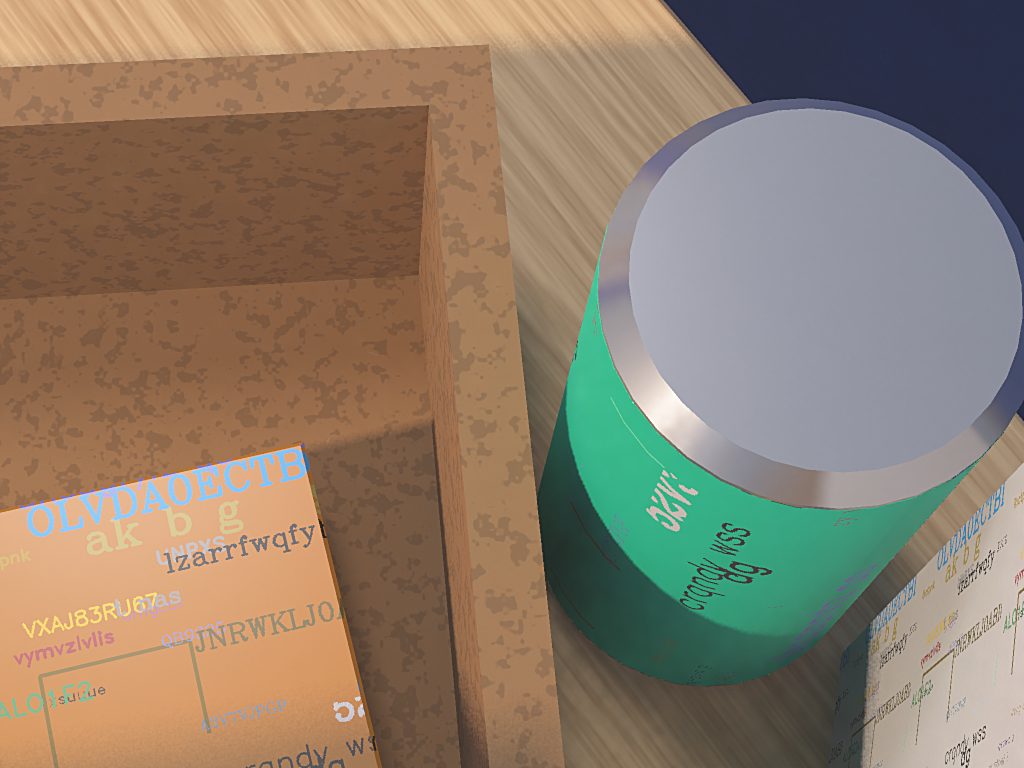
the can at (x=774, y=384) observed depth (cm)	27.9
depth order pixel (x=566, y=90) vs pixel (x=81, y=218) - farther	pixel (x=566, y=90)
pixel (x=686, y=113) camera distance (cm)	43.4
pixel (x=42, y=320) depth value (cm)	40.2
est. distance pixel (x=156, y=637) to the can at (x=774, y=384) (cm)	13.1
depth reading for pixel (x=919, y=558) (cm)	40.0
pixel (x=127, y=337) farther than pixel (x=156, y=637) by (cm)	5.3
